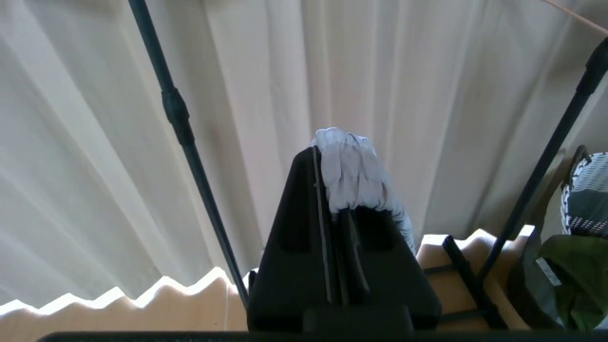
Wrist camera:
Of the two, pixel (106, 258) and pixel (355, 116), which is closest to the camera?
Pixel (355, 116)
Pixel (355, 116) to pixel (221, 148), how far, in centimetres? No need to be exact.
34 centimeters
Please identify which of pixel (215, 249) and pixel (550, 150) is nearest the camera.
Pixel (550, 150)
